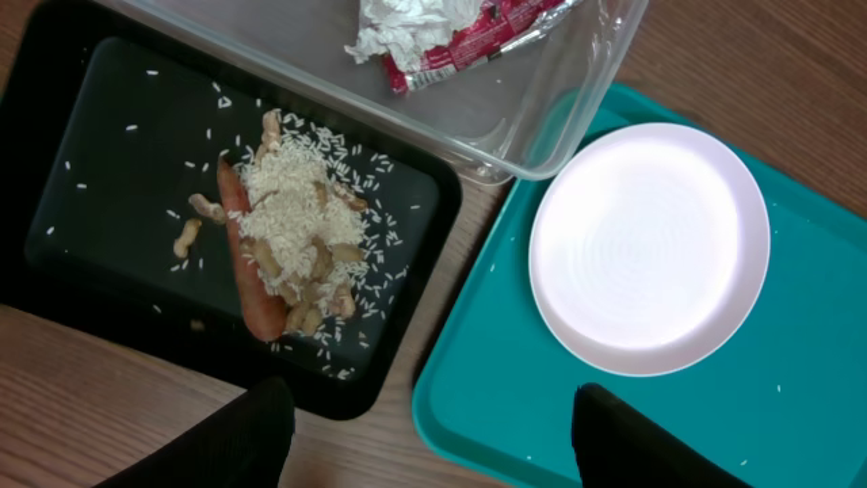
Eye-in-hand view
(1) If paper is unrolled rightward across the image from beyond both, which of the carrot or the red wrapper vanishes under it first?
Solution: the carrot
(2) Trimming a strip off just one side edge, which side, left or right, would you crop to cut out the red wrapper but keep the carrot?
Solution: right
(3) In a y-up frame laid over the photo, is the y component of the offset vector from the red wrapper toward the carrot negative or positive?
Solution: negative
